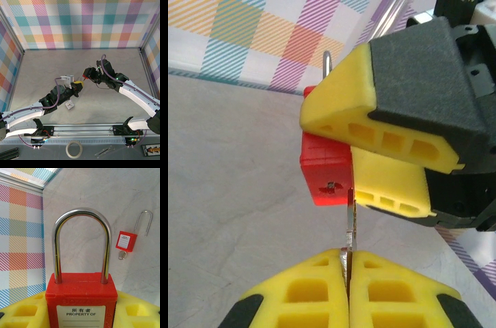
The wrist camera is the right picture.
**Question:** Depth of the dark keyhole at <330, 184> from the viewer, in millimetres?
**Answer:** 117 millimetres

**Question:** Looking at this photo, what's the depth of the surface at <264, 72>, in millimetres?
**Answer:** 681 millimetres

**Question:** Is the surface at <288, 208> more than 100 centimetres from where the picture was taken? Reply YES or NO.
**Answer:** NO

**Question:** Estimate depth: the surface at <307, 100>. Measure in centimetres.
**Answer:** 11.2 centimetres

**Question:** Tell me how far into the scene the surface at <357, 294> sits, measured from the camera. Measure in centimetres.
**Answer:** 6.4 centimetres

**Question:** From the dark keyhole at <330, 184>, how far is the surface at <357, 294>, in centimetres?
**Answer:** 5.8 centimetres

